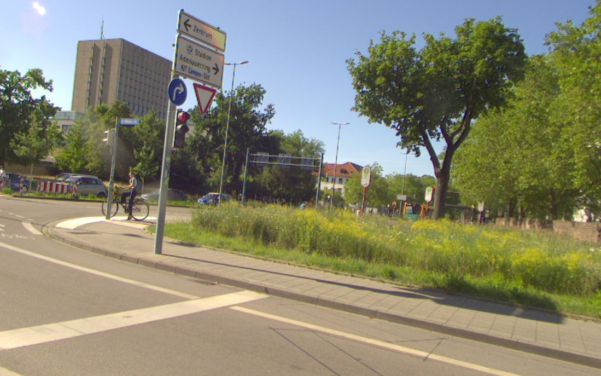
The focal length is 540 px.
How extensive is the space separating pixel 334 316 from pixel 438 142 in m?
19.5

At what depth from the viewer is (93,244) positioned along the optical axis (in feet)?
40.4

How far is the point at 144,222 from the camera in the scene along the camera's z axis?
18893 millimetres

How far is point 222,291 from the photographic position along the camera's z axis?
29.8ft

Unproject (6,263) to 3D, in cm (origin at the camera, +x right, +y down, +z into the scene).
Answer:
(-512, 126, 876)

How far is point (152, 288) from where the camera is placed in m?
8.48

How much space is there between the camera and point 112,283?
330 inches

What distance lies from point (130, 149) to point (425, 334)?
206 feet

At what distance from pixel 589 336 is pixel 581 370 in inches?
75.2

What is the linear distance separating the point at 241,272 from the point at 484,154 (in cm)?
4873

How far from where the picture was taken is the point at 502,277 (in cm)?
1201

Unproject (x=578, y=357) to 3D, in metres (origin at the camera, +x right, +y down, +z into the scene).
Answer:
(3.66, 2.19, 7.82)

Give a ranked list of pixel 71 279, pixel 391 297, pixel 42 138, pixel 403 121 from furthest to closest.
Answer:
1. pixel 42 138
2. pixel 403 121
3. pixel 391 297
4. pixel 71 279

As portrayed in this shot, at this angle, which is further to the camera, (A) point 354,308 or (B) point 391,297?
(B) point 391,297

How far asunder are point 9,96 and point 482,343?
5618 centimetres

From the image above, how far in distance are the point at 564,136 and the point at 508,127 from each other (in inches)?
276

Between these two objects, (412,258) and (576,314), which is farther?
(412,258)

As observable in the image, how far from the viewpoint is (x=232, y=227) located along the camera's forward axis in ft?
50.6

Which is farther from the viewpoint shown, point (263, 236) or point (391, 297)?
point (263, 236)

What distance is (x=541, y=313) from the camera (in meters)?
10.6

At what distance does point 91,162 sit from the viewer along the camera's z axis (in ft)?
217

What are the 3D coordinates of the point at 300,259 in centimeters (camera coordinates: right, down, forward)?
(-3, 166, 1304)

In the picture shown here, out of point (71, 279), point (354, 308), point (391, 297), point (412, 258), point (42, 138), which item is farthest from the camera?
point (42, 138)
